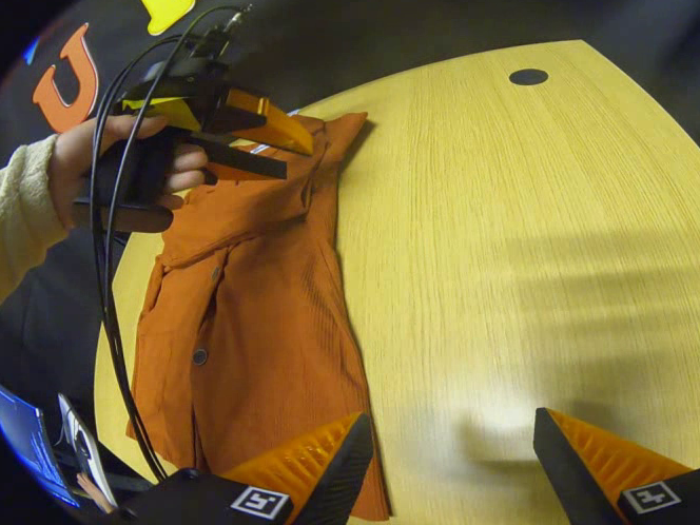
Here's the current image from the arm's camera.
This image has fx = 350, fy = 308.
1. From the camera's point of view, how much farther is the point at [606, 269] than the point at [606, 461] in cm? Roughly is fine. Just the number.
13
2. How far into the scene is the point at [529, 321], counting from the camera in cm? Roughly is fine. Just the number.
22
3. What's the z-distance of the point at [545, 73] from the camera in cm? Roughly is fine. Just the number.
36
4. Say the depth of the point at [240, 144]. In cm, please. Roughly is fine. Just the number.
68
5. If I'm looking through this camera, how far away is the point at [431, 374] in cm? Roughly is fine. Just the number.
24
6. Let me check the distance from the point at [606, 269] to the point at [240, 144]. In cm, please. Roughly is fine. Just the number.
72
